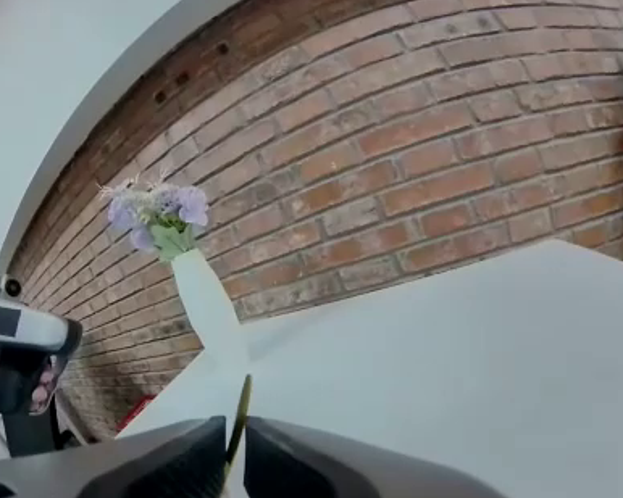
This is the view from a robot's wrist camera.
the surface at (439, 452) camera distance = 16.4 cm
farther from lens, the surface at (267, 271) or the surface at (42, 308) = the surface at (42, 308)
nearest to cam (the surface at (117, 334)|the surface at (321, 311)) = the surface at (321, 311)
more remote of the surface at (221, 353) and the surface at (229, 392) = the surface at (221, 353)
